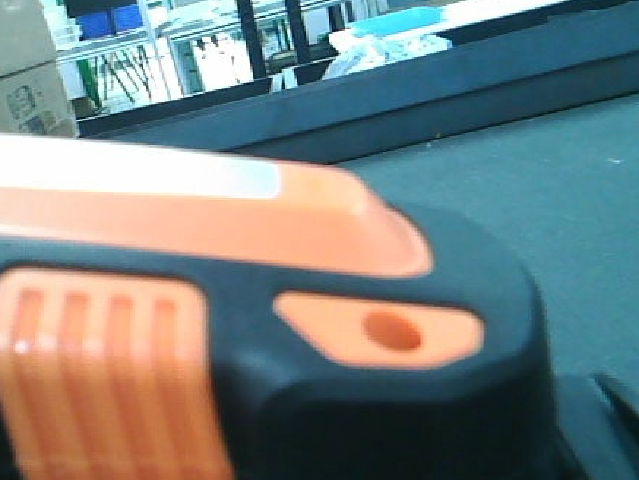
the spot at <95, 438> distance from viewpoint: 2.4 inches
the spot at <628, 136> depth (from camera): 25.6 inches
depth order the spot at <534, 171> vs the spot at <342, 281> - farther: The spot at <534, 171>
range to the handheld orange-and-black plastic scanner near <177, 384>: 2.4 inches
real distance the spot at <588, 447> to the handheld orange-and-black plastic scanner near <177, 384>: 2.0 inches
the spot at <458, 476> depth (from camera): 2.5 inches
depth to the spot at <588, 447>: 3.4 inches
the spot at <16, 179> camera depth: 3.1 inches
